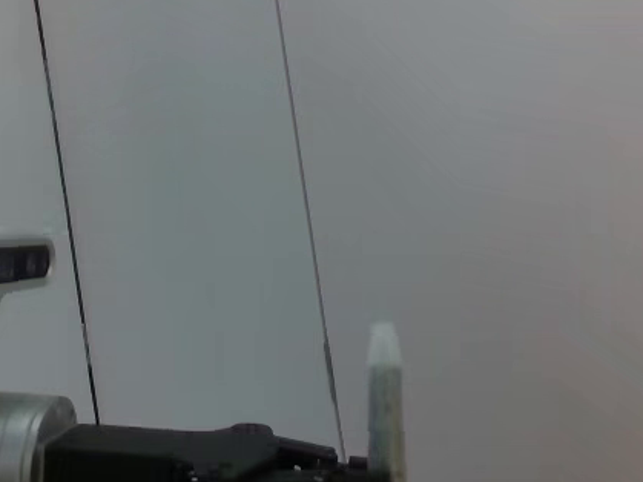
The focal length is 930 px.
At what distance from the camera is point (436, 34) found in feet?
2.02

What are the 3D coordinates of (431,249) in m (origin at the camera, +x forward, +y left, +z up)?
(0.641, -0.075, -0.006)

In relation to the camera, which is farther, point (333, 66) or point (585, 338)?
point (333, 66)

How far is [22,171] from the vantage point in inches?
39.15

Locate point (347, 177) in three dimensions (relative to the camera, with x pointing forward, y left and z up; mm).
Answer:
(691, -19, 47)

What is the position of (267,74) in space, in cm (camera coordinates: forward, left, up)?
(74.4, 4.3, 13.4)

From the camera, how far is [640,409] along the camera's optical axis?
1.791 ft

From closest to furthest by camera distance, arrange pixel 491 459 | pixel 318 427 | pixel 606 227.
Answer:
pixel 606 227 → pixel 491 459 → pixel 318 427

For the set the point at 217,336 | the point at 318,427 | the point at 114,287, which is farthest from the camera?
the point at 114,287

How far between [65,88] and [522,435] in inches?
24.94

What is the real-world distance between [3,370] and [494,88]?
0.63 m

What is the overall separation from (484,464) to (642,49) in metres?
0.28

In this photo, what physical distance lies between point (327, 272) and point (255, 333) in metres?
0.11

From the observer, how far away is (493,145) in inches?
23.35

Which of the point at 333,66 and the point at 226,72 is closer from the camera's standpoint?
the point at 333,66

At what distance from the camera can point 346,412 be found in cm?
72.5

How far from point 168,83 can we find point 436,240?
0.34 m

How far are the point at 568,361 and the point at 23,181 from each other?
2.120ft

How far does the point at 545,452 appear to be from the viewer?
59.6cm

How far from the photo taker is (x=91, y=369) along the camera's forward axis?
3.373 ft

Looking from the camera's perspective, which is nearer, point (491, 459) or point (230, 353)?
point (491, 459)

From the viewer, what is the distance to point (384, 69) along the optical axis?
65.1 centimetres

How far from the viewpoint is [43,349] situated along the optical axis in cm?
99.8
